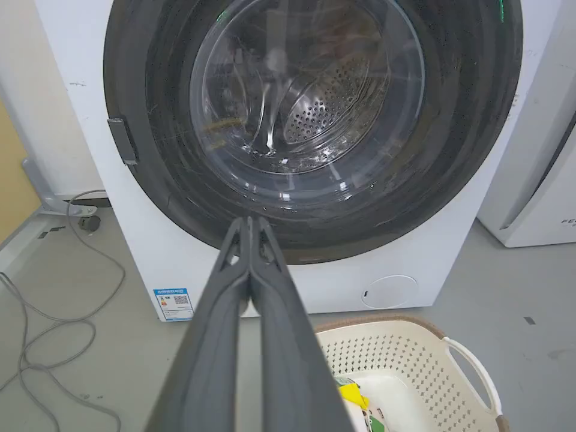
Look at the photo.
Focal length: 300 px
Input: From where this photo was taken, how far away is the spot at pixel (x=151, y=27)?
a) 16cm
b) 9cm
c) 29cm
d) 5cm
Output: c)
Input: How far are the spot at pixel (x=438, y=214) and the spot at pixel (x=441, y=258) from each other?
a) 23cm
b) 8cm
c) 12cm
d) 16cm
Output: c)
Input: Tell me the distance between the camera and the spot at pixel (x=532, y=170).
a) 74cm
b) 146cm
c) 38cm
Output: a)
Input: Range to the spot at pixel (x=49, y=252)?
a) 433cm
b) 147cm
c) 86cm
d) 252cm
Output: c)
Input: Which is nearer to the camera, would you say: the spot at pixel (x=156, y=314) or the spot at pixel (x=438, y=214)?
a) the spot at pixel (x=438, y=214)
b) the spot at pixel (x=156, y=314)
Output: a)
